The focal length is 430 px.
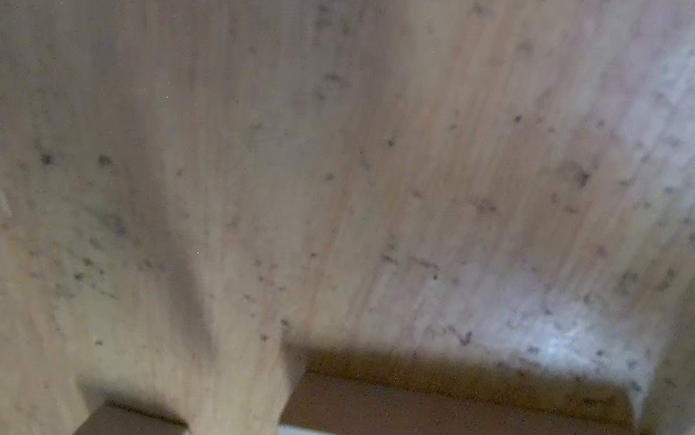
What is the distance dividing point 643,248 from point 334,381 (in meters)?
0.068

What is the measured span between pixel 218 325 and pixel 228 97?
0.051 metres

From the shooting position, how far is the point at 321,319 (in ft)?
0.305

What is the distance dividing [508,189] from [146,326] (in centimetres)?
9.2

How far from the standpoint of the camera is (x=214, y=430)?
0.413ft

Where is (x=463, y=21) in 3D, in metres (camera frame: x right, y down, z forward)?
(0.017, -0.026, 0.060)

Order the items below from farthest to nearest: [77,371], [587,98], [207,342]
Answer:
[77,371] > [207,342] > [587,98]

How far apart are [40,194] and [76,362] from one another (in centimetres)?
5.1

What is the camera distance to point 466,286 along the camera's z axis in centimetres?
7.8

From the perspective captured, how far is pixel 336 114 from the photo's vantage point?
72 millimetres

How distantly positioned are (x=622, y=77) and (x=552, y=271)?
0.031 meters

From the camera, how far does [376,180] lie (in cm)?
7.5

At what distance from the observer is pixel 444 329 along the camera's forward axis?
0.083 metres

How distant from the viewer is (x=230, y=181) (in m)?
0.085

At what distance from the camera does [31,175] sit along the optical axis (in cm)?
10.2

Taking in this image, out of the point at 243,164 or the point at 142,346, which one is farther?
the point at 142,346

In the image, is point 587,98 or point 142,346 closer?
point 587,98

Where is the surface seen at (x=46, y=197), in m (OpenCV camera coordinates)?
(-0.063, -0.004, 0.104)

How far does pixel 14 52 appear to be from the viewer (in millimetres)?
89

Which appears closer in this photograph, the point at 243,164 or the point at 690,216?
the point at 690,216

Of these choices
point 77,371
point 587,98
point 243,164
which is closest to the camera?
point 587,98

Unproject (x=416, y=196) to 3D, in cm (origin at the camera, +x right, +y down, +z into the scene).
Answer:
(1.2, -0.3, 7.4)

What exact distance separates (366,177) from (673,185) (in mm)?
48
